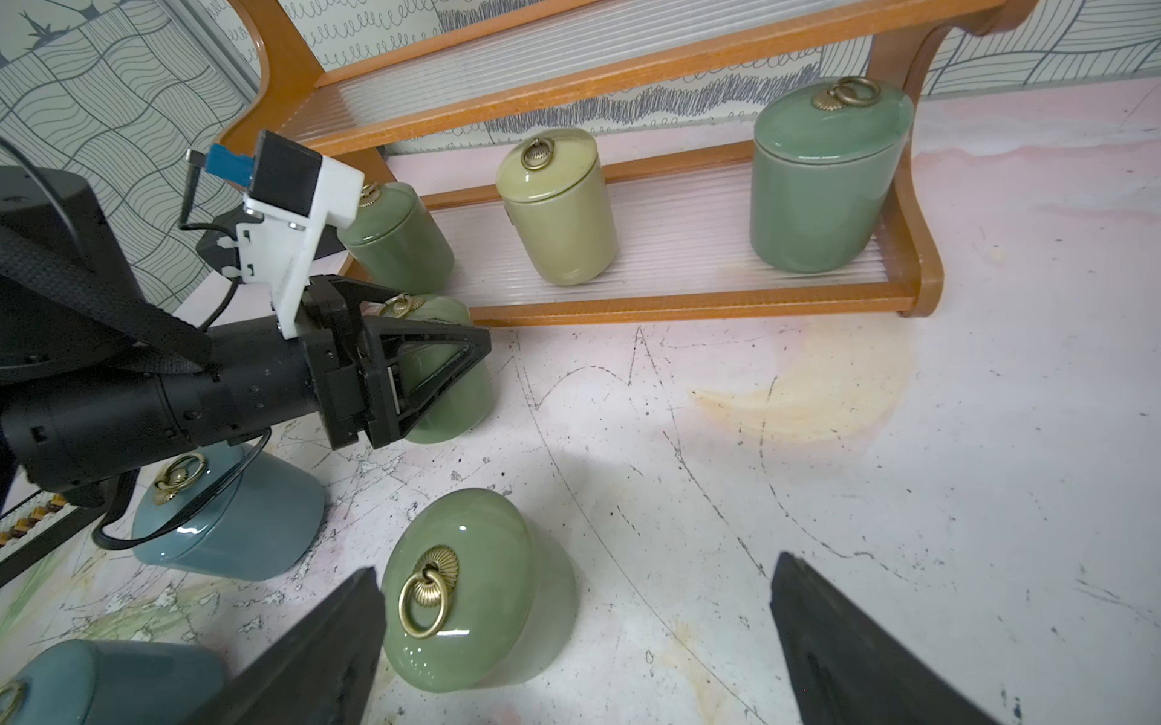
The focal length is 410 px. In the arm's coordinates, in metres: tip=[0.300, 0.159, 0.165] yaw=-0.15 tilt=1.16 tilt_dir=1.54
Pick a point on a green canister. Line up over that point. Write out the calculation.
Green canister: pixel (462, 409)
Going straight down, the gripper lands at: (653, 651)
Offset right in the picture ~ -0.114 m
Offset up in the picture ~ 0.129 m
Picture right, in the arm's axes = (cos(yaw), sin(yaw)) = (cos(-0.15), sin(-0.15)) = (0.989, -0.149)
Picture up, in the arm's axes = (-sin(yaw), cos(yaw)) = (0.149, 0.989)
Move = offset right * picture right + offset up * picture up = -0.114 * (0.989, -0.149) + 0.129 * (0.149, 0.989) = (-0.094, 0.145) m
Target = tip + move = (0.300, 0.159) + (-0.094, 0.145) = (0.206, 0.304) m
Distance to move = sqrt((-0.094)**2 + 0.145**2) = 0.173 m
Lined up before the move (within 0.02 m)? 0.173 >= 0.02, so no
